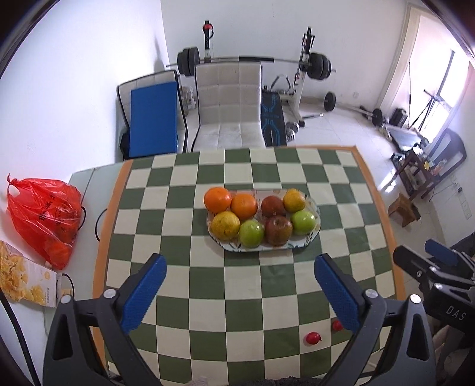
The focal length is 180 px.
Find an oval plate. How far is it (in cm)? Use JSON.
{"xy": [296, 241], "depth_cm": 39.8}
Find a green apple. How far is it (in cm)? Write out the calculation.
Location: (251, 231)
Edge pixels: (250, 247), (253, 219)
Size in the image = √((253 - 250)² + (247 - 219)²) = 28 px
Real size ≈ 6.0 cm
Depth = focal length × real size / size in the image = 180 × 6.0 / 28 = 38.6 cm
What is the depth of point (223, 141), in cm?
102.1
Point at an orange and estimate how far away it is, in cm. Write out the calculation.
Location: (216, 200)
Edge pixels: (204, 204), (231, 195)
Size in the image = √((231 - 204)² + (204 - 195)²) = 28 px
Real size ≈ 6.2 cm
Depth = focal length × real size / size in the image = 180 × 6.2 / 28 = 39.9 cm
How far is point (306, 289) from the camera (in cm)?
35.6
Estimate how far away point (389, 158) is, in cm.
163.7
